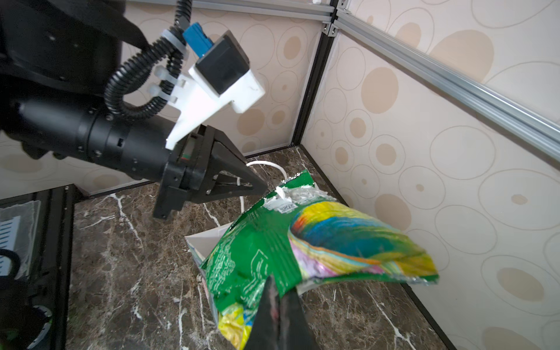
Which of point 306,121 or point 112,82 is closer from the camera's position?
point 112,82

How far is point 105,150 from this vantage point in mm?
154

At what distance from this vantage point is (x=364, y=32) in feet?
1.561

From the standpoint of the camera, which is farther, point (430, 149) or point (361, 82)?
point (361, 82)

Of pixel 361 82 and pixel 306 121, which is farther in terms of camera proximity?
pixel 306 121

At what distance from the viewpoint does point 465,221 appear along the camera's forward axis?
1.368 ft

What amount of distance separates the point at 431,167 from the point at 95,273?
2.547 feet

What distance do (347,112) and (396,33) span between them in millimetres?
212

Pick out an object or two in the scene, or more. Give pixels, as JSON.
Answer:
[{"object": "green packet", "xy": [260, 255]}]

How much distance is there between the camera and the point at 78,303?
38.8cm

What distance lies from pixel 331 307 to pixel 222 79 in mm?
518

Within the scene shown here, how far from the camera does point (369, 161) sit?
586 mm

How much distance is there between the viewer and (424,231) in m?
0.495

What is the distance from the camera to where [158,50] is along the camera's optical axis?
0.429 ft

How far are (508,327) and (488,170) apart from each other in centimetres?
30.8

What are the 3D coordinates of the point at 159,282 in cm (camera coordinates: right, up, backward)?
(-26.7, -22.5, -43.5)

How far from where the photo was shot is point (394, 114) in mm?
486

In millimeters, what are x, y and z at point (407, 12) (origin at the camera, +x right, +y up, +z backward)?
(269, 315, -409)
